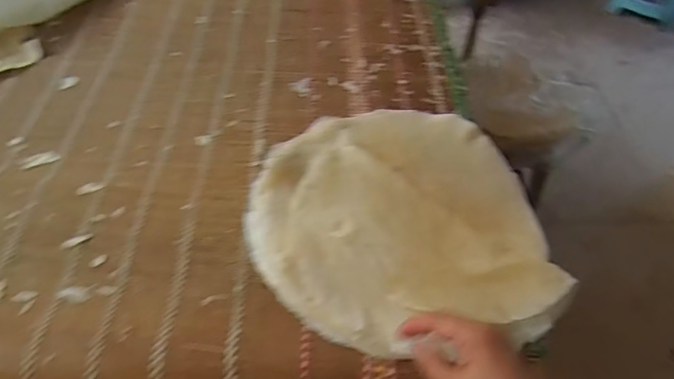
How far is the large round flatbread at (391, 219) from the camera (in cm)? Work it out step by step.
Edge pixels: (259, 273), (571, 275)
Actual span ~ 41.0 cm
Apparent span = sqrt((571 - 259)**2 + (275 - 273)**2) = 312 px
Focal length ~ 470 px
Depth = focal length * actual span / apparent span = 470 * 41.0 / 312 = 61.8 cm
